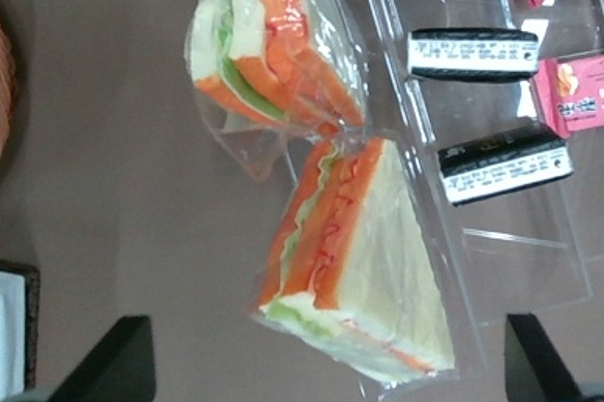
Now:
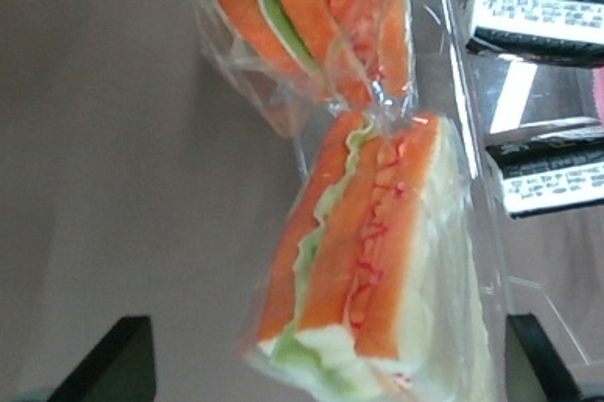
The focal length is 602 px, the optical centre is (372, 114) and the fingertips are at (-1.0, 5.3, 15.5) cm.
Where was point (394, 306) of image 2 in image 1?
[337, 277]
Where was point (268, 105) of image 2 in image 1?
[251, 155]
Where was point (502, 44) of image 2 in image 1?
[434, 77]
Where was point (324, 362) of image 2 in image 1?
[302, 315]
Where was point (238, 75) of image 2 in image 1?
[229, 140]
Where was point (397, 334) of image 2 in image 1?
[338, 294]
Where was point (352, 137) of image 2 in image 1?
[323, 161]
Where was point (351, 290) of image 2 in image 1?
[314, 269]
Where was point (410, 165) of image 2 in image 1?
[358, 181]
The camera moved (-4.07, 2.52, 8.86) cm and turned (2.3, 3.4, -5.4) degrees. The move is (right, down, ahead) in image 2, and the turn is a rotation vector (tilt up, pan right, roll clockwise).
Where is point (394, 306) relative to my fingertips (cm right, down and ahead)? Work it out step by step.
Match in image 1: (337, 277)
Lens distortion: small
Without the rotation = (337, 277) rotated by (-2.3, -3.4, 5.4) degrees = (284, 298)
Shift in x = 284 - 394 = -110 px
Pixels from centre = 284 - 372 = -88 px
Depth = (focal length × move right - pixels from centre × move ahead) / shift = (602 × (-4.07) - (-88) × 8.86) / (-110) = (-2450.14 - (-779.68)) / (-110) = -1670.46 / (-110) = 15.2 cm
Right of the camera = (x - centre x) × depth / focal length = (394 - 372) × 15.2 / 602 = 0.6 cm
Down from the camera = (y - centre y) × depth / focal length = (306 - 114) × 15.2 / 602 = 4.8 cm
Offset = (right, down, depth) - fingertips = (0.6, 4.8, 15.2) - (-1.0, 5.3, 15.5) = (1.6, -0.5, -0.3) cm
Is that point where the fingertips would close? yes
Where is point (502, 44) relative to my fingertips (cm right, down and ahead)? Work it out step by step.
Match in image 1: (434, 77)
Lens distortion: small
Without the rotation = (434, 77) rotated by (-2.3, -3.4, 5.4) degrees = (400, 106)
Shift in x = 400 - 502 = -102 px
Pixels from centre = 400 - 372 = 28 px
Depth = (focal length × move right - pixels from centre × move ahead) / shift = (602 × (-4.07) - 28 × 8.86) / (-102) = (-2450.14 - 248.08) / (-102) = -2698.22 / (-102) = 26.5 cm
Right of the camera = (x - centre x) × depth / focal length = (502 - 372) × 26.5 / 602 = 5.7 cm
Down from the camera = (y - centre y) × depth / focal length = (44 - 114) × 26.5 / 602 = -3.1 cm
Offset = (right, down, depth) - fingertips = (5.7, -3.1, 26.5) - (-1.0, 5.3, 15.5) = (6.7, -8.4, 11.0) cm
Is that point where the fingertips would close? no
